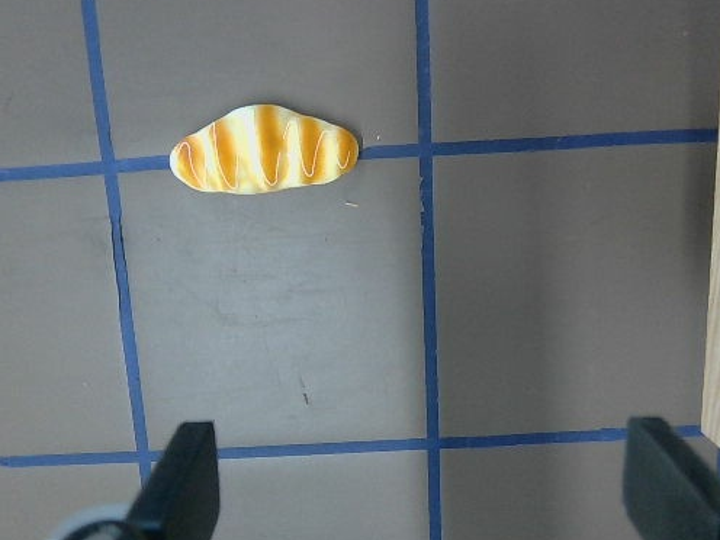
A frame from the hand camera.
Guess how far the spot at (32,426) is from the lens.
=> 56.9 cm
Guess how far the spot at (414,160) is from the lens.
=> 51.5 cm
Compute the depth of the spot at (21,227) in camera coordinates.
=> 53.2 cm
